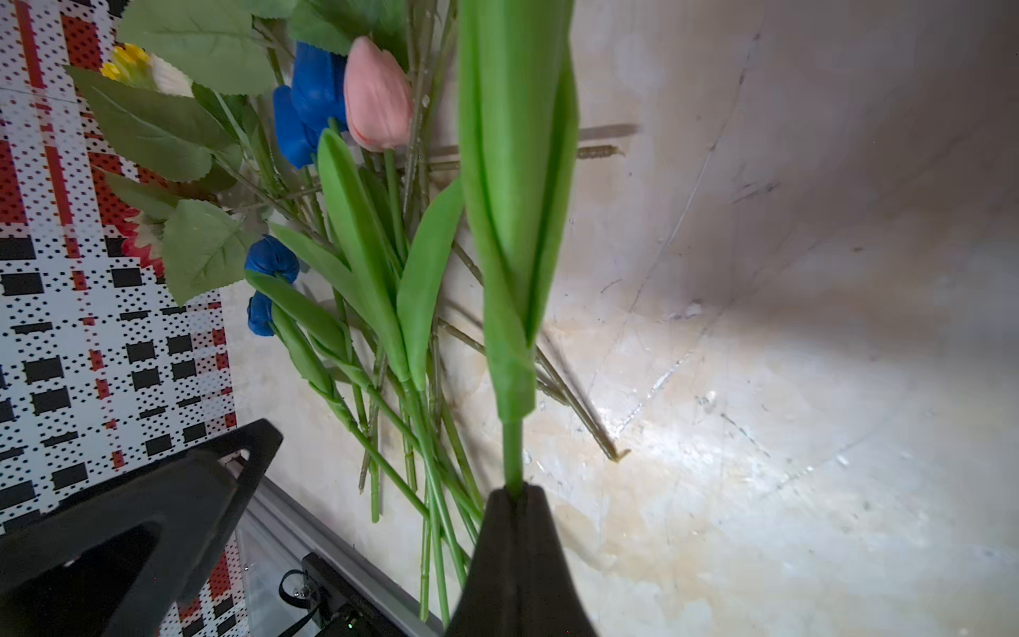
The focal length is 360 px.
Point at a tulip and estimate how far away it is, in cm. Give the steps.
Location: (377, 87)
Edge pixels: (344, 97), (410, 89)
Size in the image = √((410 − 344)² + (97 − 89)²) = 66 px
Physical size ≈ 3.1 cm
Distance from the camera = focal length × physical size ÷ size in the image = 360 × 3.1 ÷ 66 = 16.9 cm
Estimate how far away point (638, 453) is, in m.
0.166
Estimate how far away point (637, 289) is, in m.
0.156
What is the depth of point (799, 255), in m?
0.124
